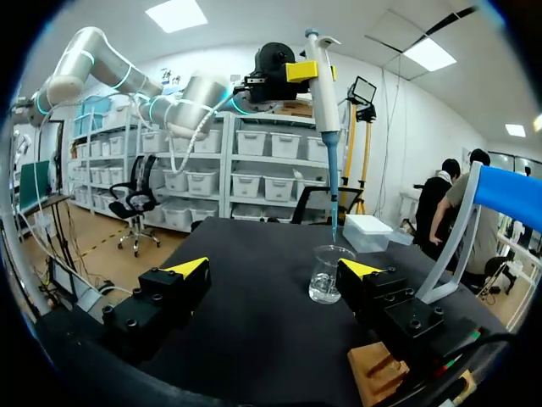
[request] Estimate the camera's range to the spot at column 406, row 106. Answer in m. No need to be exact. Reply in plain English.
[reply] Looks like 2.0 m.
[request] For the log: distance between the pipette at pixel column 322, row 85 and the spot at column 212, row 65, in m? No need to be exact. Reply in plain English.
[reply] Roughly 2.6 m in a straight line.
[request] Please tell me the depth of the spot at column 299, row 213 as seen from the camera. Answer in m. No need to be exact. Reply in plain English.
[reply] The camera is 1.0 m from the spot at column 299, row 213.
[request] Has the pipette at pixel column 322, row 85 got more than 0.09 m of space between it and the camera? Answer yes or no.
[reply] yes
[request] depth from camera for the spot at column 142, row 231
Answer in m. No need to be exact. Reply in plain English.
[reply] It's about 1.8 m away.
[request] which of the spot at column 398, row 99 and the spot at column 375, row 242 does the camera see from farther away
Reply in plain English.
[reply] The spot at column 398, row 99 lies farther out.
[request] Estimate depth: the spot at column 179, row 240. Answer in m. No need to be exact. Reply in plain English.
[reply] The camera is 1.8 m from the spot at column 179, row 240.
